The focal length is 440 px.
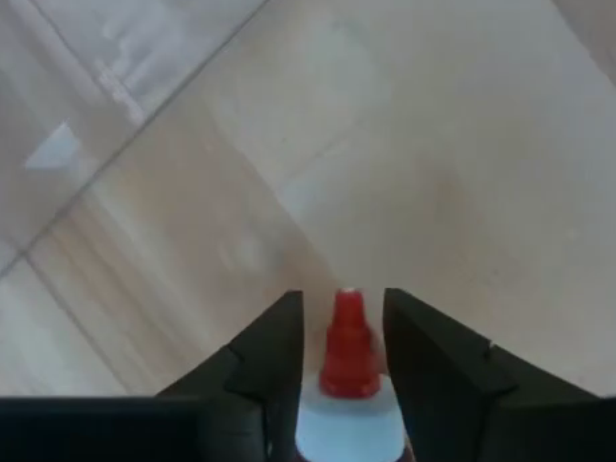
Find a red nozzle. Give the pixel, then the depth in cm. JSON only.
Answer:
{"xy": [348, 343], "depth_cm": 11.5}

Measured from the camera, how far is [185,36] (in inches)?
4.86

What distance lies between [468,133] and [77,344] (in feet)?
0.44

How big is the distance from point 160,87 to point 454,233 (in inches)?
3.70

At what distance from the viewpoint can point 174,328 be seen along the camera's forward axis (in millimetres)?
134

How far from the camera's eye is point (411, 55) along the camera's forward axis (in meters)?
0.12

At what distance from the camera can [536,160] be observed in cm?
11.5

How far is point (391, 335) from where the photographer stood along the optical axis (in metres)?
0.10

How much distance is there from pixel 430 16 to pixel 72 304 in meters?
0.14

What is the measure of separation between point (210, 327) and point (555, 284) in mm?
99

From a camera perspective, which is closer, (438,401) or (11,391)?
(438,401)

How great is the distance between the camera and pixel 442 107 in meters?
0.12

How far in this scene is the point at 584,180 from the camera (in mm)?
114

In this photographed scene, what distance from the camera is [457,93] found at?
11.6 centimetres

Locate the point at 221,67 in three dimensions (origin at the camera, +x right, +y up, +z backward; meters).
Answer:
(-0.025, 0.046, -0.123)

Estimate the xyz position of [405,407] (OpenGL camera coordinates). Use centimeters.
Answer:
(2.0, -3.7, -9.0)

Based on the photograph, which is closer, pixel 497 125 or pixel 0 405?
pixel 0 405

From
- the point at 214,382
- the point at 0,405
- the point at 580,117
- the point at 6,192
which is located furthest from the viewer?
the point at 6,192
